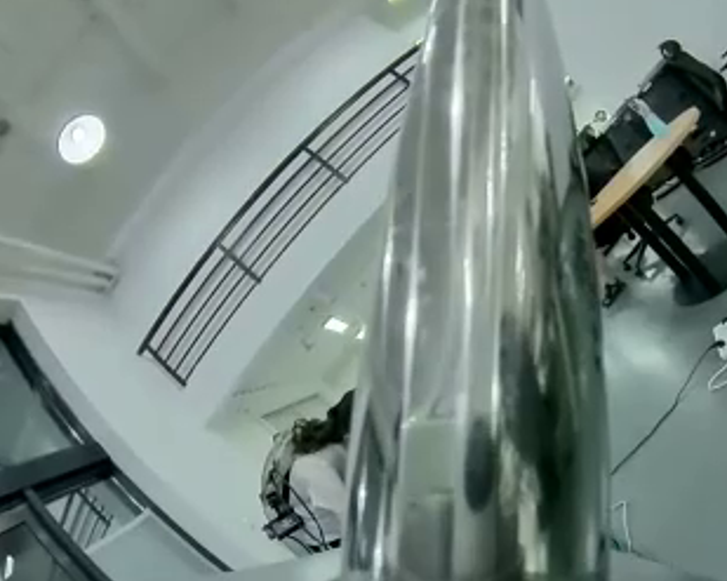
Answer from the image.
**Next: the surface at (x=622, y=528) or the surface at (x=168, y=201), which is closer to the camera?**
surface at (x=622, y=528)

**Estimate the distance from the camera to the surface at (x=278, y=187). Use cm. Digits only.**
454

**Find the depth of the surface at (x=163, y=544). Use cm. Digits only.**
249

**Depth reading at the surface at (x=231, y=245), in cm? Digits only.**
450

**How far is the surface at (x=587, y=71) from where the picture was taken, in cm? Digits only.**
361

